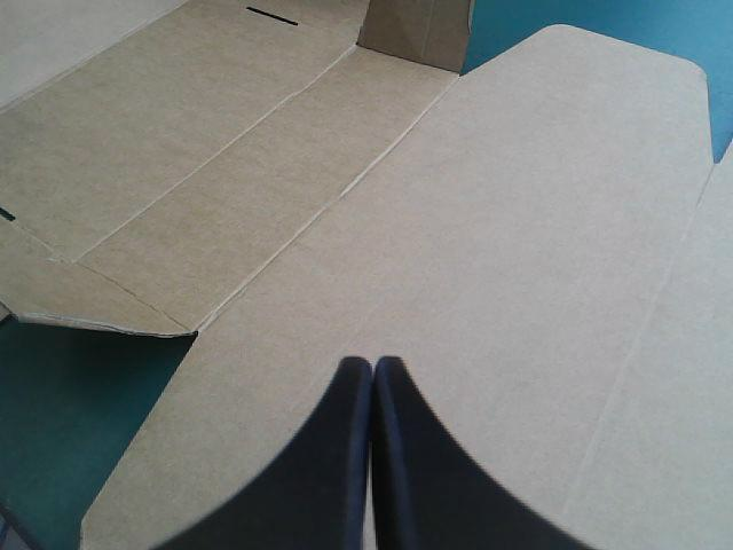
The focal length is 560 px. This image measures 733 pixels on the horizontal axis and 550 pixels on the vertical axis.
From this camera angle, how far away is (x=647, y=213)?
33.9cm

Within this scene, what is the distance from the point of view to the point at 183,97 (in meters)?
0.41

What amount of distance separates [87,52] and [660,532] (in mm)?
483

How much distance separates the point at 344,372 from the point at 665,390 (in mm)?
218

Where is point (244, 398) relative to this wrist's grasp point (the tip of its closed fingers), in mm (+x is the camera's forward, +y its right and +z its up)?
(141, -57, -37)

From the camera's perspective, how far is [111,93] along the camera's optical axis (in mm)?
417

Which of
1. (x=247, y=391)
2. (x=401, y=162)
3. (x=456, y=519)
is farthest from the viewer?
(x=401, y=162)

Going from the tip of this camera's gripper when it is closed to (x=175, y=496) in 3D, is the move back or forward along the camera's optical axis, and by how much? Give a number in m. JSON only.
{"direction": "forward", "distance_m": 0.113}

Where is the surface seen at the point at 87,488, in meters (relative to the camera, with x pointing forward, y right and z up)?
(0.238, -0.116, -0.100)

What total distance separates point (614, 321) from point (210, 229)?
226mm

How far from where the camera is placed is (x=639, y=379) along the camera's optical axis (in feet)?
0.88

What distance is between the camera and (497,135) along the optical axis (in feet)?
1.26

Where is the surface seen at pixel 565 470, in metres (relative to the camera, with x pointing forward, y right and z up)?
(0.241, 0.085, -0.094)

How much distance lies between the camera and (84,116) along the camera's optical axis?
399 millimetres

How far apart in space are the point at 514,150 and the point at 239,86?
8.08 inches

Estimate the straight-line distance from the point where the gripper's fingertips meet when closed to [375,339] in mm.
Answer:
161

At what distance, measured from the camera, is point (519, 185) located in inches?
13.93

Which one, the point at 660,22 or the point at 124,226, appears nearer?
the point at 124,226

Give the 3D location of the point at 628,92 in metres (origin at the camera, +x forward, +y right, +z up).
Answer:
(0.416, 0.192, 0.114)

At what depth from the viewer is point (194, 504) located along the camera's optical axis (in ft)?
0.77

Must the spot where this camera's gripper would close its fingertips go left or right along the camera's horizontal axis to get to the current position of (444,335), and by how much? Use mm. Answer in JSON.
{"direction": "right", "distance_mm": 39}

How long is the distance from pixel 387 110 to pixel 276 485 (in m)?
0.36

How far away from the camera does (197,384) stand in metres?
0.27

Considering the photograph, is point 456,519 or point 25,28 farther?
point 25,28

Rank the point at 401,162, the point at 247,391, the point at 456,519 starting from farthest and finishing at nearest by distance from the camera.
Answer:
the point at 401,162
the point at 247,391
the point at 456,519

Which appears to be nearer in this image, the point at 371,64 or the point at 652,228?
the point at 652,228

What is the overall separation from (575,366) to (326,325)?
122 mm
